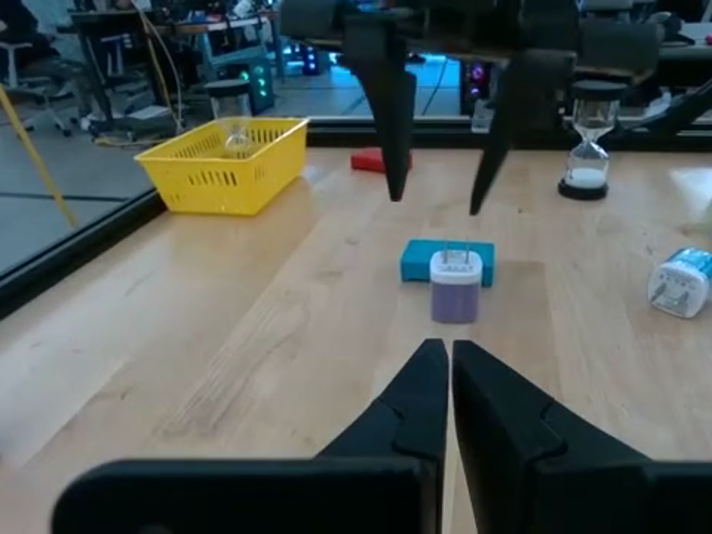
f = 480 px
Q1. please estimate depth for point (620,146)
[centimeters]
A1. 53.6

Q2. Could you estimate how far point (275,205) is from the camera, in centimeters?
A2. 47.0

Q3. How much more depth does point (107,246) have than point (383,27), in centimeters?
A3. 18.6

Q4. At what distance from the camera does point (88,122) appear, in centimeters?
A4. 404.9

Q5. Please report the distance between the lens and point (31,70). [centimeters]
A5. 401.3

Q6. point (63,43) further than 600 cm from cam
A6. no

